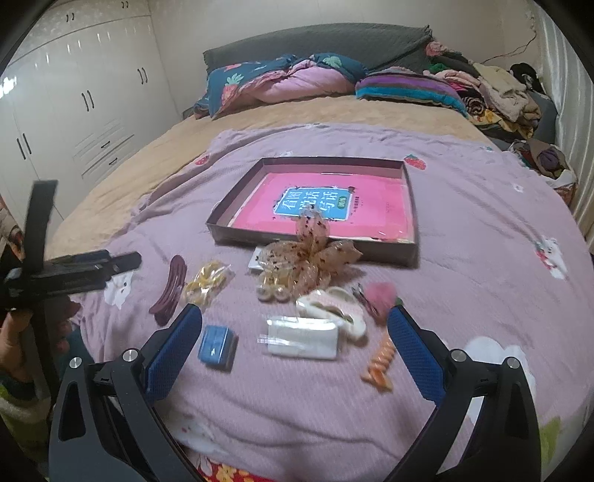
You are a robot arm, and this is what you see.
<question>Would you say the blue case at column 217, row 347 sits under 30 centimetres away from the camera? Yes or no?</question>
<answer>Yes</answer>
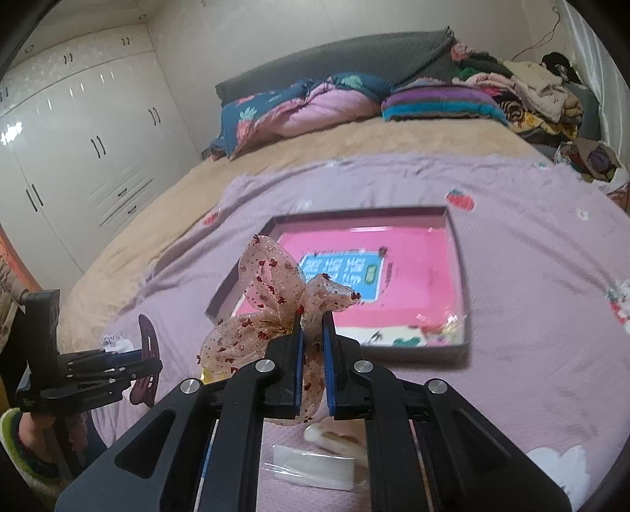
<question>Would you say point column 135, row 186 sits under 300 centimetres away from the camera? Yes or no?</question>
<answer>Yes</answer>
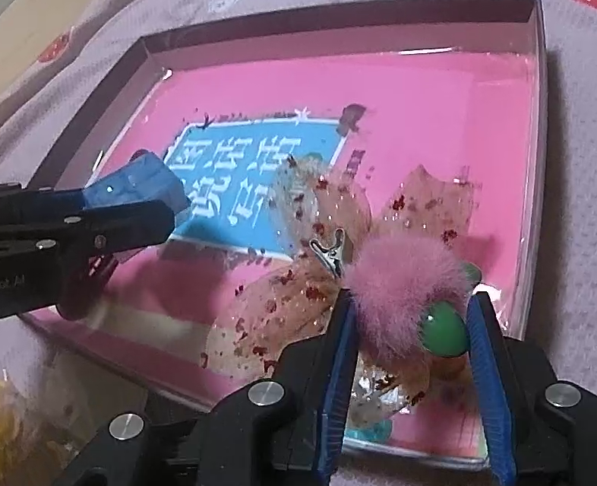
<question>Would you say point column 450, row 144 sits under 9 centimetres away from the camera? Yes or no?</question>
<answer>No</answer>
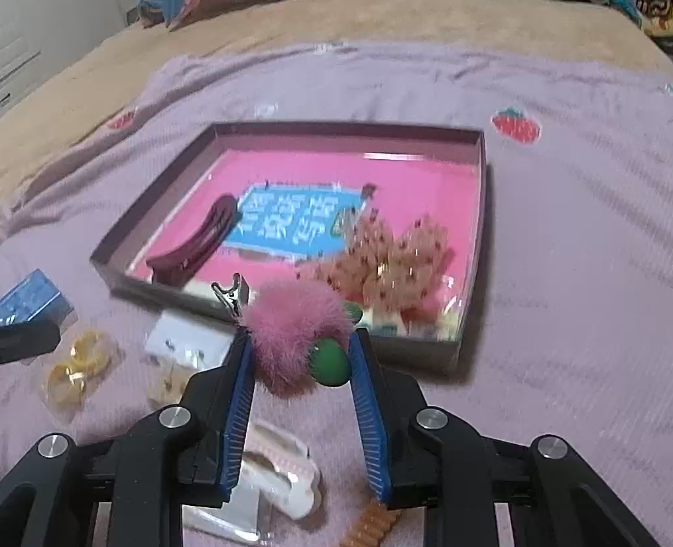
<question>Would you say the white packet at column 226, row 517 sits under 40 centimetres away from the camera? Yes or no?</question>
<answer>Yes</answer>
